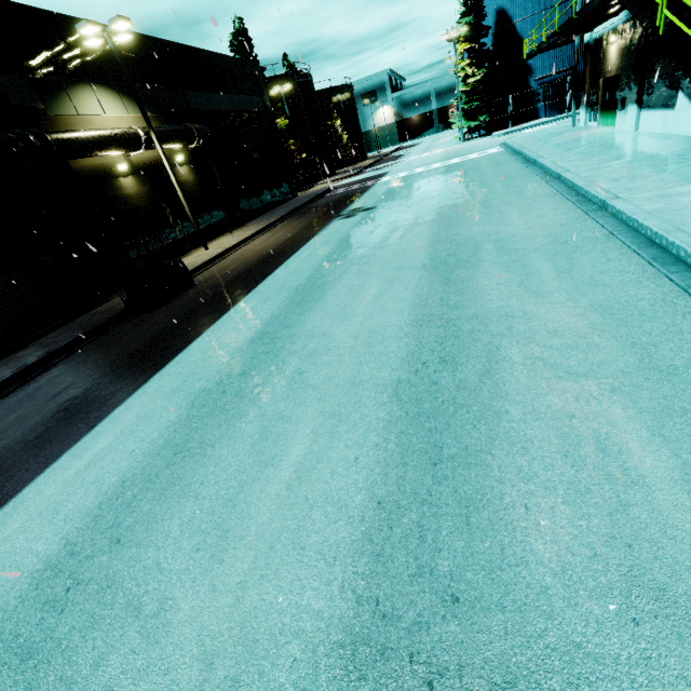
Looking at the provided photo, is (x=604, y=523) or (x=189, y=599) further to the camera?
(x=189, y=599)

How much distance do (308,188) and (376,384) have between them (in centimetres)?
3977

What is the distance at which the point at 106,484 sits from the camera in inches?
195

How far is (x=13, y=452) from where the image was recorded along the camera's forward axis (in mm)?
6406

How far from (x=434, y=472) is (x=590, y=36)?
2912 centimetres

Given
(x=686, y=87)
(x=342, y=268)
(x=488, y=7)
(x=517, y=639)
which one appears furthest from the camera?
(x=488, y=7)

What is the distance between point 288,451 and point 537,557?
9.52 ft

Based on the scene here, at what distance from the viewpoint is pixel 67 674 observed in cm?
295

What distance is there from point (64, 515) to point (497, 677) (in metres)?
5.32

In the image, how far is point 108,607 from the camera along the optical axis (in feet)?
11.1

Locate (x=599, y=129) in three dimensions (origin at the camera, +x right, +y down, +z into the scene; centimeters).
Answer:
(1456, -1239, 1978)

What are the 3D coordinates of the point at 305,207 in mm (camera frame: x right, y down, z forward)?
(-3129, -10640, 26703)

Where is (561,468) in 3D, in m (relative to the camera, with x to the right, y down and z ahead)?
(2.11, 1.19, 3.36)

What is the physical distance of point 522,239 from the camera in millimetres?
8898

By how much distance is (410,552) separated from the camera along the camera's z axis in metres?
3.07

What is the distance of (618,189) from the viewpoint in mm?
9445

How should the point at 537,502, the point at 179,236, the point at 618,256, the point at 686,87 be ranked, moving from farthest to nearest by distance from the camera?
the point at 179,236 → the point at 686,87 → the point at 618,256 → the point at 537,502

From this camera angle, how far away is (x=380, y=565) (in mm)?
3041

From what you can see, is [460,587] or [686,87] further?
[686,87]

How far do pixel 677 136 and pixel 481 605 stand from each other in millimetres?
18330

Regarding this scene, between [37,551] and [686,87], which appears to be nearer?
[37,551]

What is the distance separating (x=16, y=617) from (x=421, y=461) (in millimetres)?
4481

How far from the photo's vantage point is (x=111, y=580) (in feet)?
11.8
